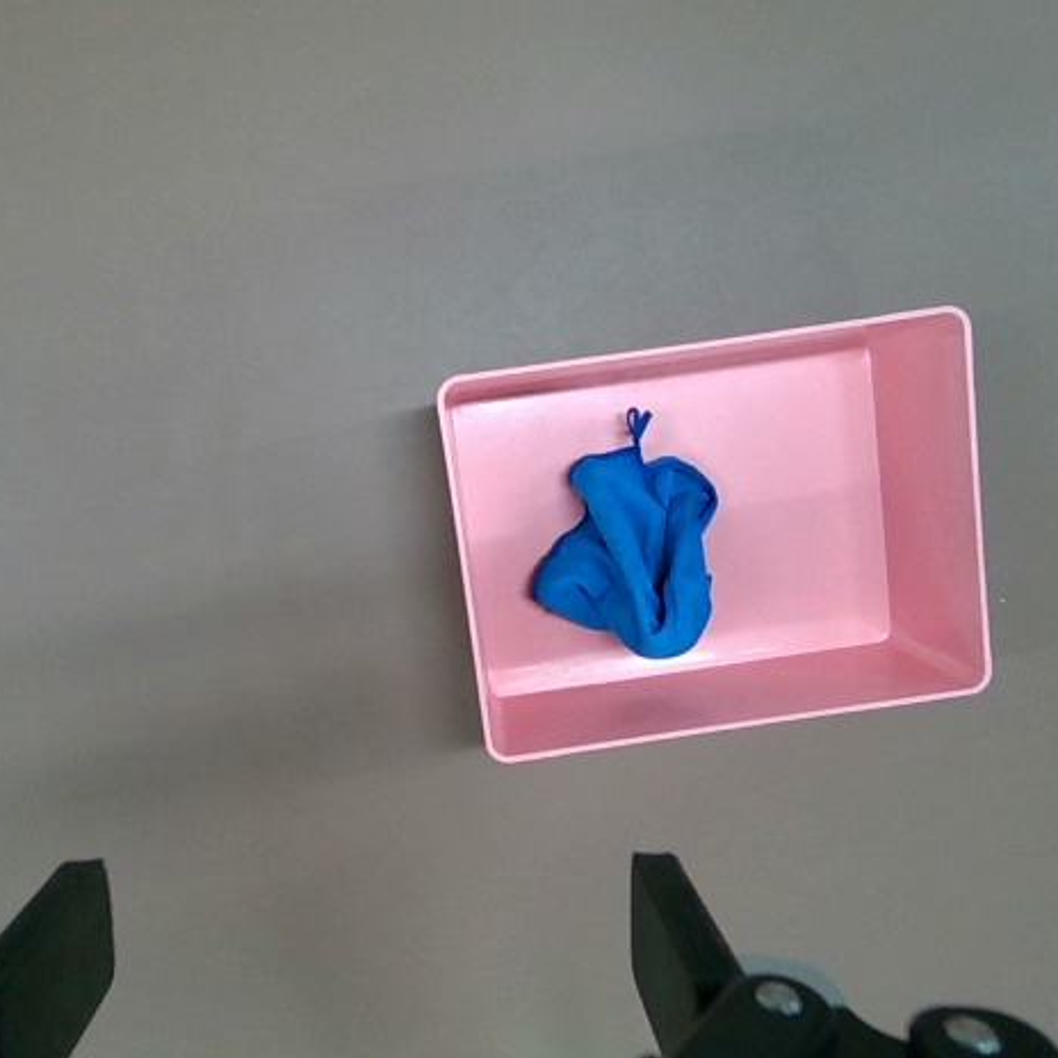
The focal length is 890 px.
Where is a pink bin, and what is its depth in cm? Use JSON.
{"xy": [831, 434], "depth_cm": 62.1}
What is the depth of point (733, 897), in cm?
67.2
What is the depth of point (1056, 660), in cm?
64.6
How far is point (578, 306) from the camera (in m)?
0.609
